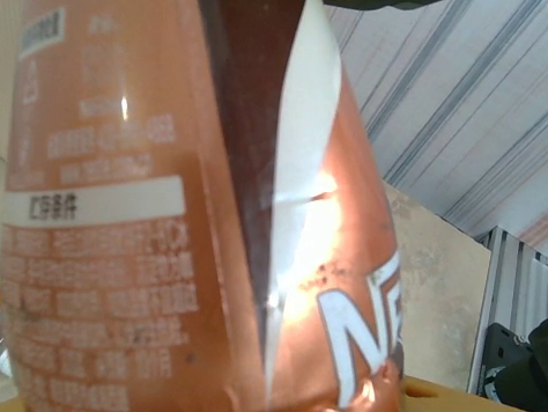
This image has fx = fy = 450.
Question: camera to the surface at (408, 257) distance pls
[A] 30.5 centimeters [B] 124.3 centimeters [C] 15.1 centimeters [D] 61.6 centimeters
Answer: [D]

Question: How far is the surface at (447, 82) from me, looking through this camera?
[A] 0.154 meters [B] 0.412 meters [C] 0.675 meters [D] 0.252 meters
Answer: [C]

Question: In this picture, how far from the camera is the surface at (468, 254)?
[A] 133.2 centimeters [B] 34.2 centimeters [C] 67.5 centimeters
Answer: [C]

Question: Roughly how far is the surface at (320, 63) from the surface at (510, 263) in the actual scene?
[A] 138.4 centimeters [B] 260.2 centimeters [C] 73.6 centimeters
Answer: [C]

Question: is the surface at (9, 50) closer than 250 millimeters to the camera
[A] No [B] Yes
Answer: [A]

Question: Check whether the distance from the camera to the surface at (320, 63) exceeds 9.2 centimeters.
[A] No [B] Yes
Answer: [A]

